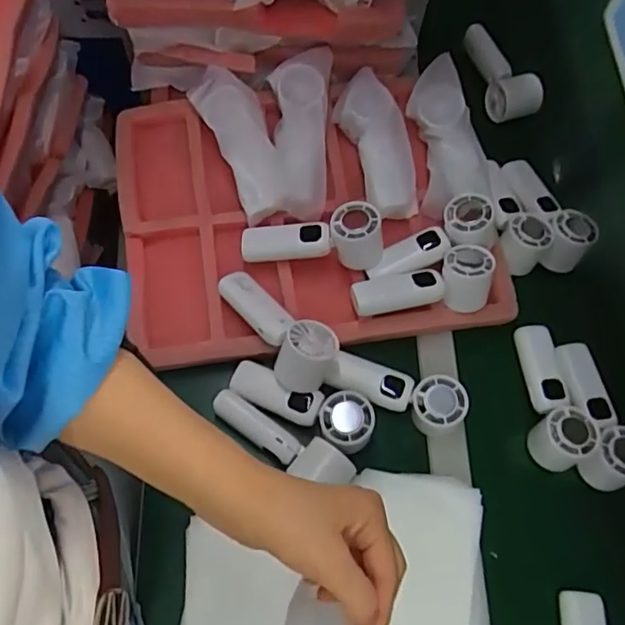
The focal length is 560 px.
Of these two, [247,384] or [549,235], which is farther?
[549,235]

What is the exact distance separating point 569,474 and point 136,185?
645mm

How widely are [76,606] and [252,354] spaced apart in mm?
300

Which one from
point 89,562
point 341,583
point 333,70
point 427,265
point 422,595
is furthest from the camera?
point 333,70

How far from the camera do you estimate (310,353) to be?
1.831 feet

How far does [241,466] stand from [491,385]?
409mm

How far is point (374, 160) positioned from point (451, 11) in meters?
0.385

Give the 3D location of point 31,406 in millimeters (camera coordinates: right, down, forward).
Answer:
(-157, 52, 310)

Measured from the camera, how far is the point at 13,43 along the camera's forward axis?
2.189 ft

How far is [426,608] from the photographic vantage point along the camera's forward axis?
21.06 inches

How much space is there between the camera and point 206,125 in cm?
65.7

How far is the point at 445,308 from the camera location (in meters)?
0.617

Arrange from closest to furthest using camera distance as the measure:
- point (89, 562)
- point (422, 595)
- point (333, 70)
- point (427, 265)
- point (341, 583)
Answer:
point (341, 583)
point (89, 562)
point (422, 595)
point (427, 265)
point (333, 70)

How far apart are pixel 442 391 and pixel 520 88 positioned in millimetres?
452

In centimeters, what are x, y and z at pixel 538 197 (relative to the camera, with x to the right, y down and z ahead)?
(29.1, -14.7, 71.4)

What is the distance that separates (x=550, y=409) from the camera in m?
0.585

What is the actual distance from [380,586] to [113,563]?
0.192 m

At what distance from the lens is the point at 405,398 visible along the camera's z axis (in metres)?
0.585

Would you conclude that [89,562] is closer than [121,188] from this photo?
Yes

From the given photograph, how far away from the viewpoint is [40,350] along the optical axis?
0.310 m

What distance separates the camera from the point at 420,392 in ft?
1.869

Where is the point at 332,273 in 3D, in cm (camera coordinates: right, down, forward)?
(2.3, -4.5, 63.2)

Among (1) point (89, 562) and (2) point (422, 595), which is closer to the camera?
(1) point (89, 562)
